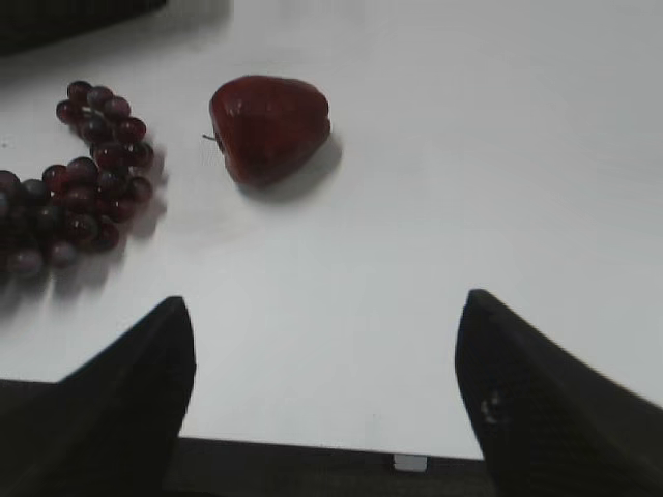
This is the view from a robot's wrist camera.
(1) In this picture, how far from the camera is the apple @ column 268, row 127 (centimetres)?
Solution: 31.3 cm or so.
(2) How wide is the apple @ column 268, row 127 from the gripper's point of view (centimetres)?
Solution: Maybe 7.7 cm.
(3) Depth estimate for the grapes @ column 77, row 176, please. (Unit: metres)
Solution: The grapes @ column 77, row 176 sits about 0.314 m away.
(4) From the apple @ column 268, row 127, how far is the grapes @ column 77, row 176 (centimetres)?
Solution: roughly 12.1 cm
